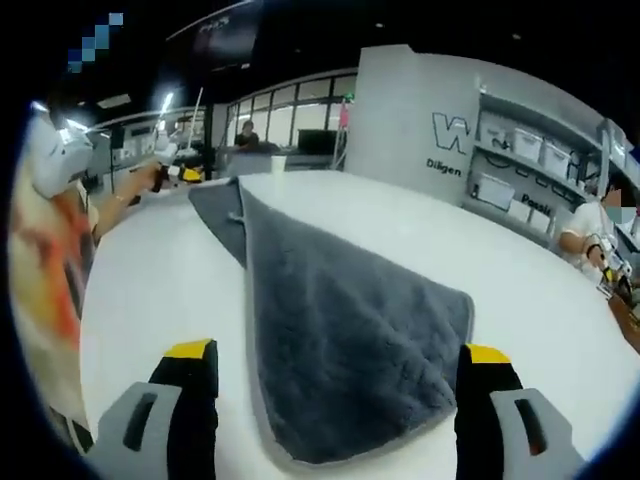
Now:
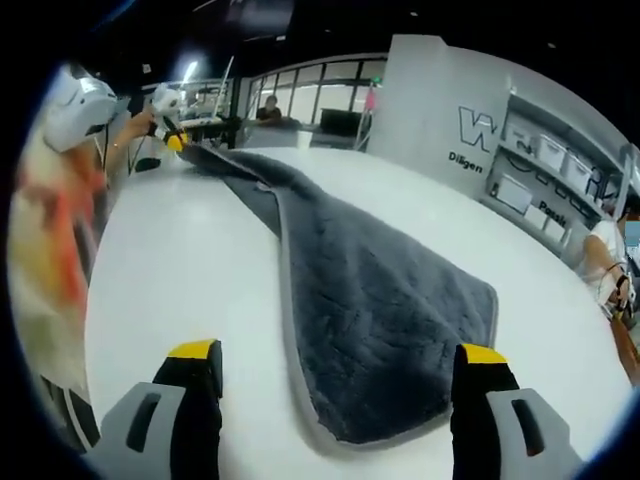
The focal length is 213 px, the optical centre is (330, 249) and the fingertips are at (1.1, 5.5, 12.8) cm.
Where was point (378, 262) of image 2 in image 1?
[338, 288]
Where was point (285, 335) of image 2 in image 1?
[248, 363]
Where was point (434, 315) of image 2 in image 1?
[394, 337]
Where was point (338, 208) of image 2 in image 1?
[305, 235]
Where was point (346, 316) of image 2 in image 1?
[305, 344]
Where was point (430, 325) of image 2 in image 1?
[389, 347]
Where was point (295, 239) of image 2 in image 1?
[259, 271]
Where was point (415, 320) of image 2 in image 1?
[374, 343]
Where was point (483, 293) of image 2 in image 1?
[458, 303]
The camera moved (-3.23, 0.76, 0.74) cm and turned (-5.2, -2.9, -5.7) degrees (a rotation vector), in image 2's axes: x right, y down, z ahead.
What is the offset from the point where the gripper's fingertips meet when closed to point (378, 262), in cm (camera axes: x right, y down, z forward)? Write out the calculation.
Match in image 1: (338, 288)
Lens distortion: small
Without the rotation = (338, 288) rotated by (5.2, 2.9, 5.7) degrees = (346, 270)
Parallax in x = 346 − 378 = -32 px
Pixels from centre = 346 − 330 = 16 px
Depth = (focal length × move right − pixels from centre × move ahead) / parallax = (213 × (-3.23) − 16 × 0.74) / (-32) = (-687.99 − 11.84) / (-32) = -699.83 / (-32) = 21.9 cm
Right of the camera = (x − centre x) × depth / focal length = (378 − 330) × 21.9 / 213 = 4.9 cm
Down from the camera = (y − centre y) × depth / focal length = (262 − 249) × 21.9 / 213 = 1.3 cm
Offset = (right, down, depth) − fingertips = (4.9, 1.3, 21.9) − (1.1, 5.5, 12.8) = (3.8, -4.2, 9.1) cm
Is that point where the fingertips would close? no
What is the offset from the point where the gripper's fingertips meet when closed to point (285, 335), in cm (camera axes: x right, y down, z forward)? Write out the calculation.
Match in image 1: (248, 363)
Lens distortion: too large to triangulate
Depth ≈ 14.1 cm
Right of the camera ≈ -3.2 cm
Down from the camera ≈ 6.2 cm
Offset = (right, down, depth) − fingertips = (-3.2, 6.2, 14.1) − (1.1, 5.5, 12.8) = (-4.3, 0.7, 1.3) cm
Is that point where the fingertips would close? maybe
